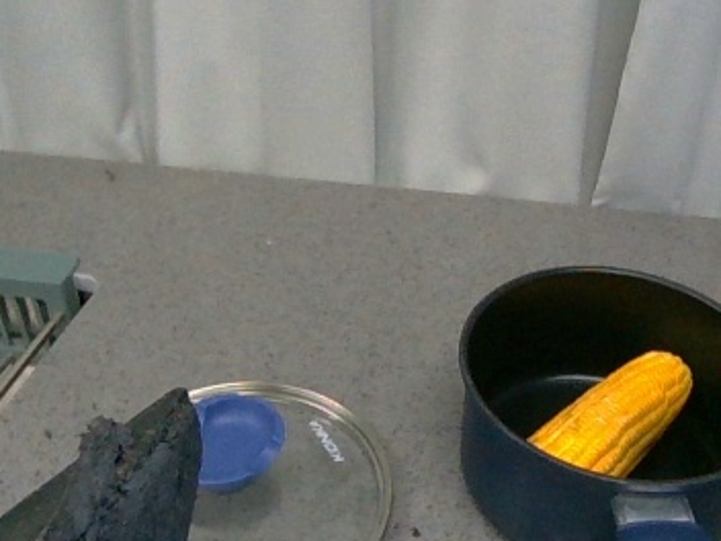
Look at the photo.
Q1. Which of the surface at (509, 414) and the surface at (590, 414) is the camera farther from?
A1. The surface at (509, 414) is farther.

Q2. Given 40 inches, is the surface at (265, 97) nearer the camera than that? Reply YES or NO.
A2. YES

Q3. depth of the surface at (572, 91)
Answer in inches. Roughly is fine.
A3. 26 inches from the camera.

Q4. Which is the more distant of the surface at (414, 238) and the surface at (406, 466)?
A4. The surface at (414, 238), it's more distant.

Q5. What's the spatial distance between the surface at (265, 97) and the surface at (509, 414) (inches)? Roughly is fine.
A5. 15 inches

Q6. Camera-to-surface at (683, 355) range (inches)? Roughly is fine.
A6. Close to 19 inches.

Q7. Estimate, in the real 3D scene, the distance from the surface at (406, 466) to the surface at (590, 414). Answer in inches. Roughly is fine.
A7. My estimate is 4 inches.

